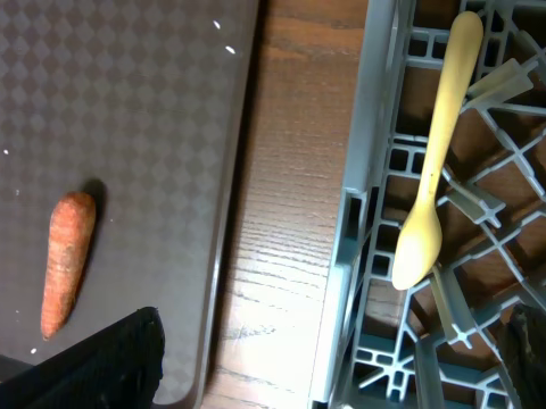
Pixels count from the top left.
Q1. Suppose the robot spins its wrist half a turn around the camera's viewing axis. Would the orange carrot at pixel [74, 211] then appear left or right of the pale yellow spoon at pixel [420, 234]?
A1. Right

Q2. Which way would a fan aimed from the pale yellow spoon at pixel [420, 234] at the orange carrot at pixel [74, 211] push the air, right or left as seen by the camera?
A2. Left

